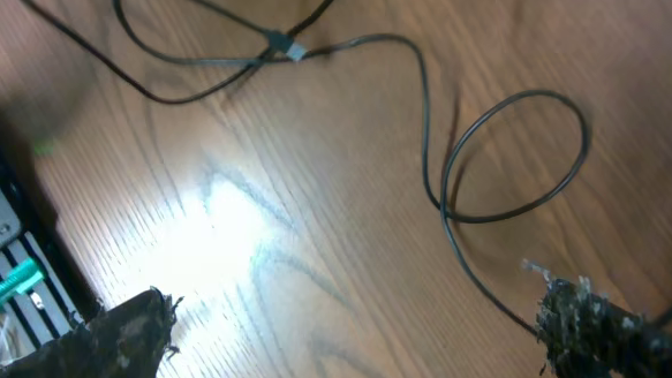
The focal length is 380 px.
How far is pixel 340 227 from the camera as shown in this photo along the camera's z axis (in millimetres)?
339

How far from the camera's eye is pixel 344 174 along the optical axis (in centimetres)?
33.9

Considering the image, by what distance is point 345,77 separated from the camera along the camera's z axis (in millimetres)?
341

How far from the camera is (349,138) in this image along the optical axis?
13.36 inches

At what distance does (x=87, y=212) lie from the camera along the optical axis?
1.199 feet

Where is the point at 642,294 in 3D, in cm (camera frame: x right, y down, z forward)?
(26.0, 9.0, 30.9)

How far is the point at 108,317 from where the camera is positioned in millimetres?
76

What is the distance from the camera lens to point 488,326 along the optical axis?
323 mm

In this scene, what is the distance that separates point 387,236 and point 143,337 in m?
0.265

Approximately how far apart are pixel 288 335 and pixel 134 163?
0.720 feet

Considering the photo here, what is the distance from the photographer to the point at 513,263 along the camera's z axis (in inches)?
12.66

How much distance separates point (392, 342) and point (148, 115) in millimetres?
311

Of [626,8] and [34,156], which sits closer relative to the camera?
[626,8]

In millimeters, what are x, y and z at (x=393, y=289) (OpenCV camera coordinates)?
(52, 90, 333)

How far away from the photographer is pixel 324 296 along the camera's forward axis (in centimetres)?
33.9

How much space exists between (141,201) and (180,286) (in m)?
0.089

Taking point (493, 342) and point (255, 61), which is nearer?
point (493, 342)

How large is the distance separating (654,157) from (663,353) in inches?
13.20

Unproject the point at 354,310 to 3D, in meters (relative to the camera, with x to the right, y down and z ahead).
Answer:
(0.017, 0.109, 0.336)

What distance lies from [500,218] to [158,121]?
32.9 centimetres
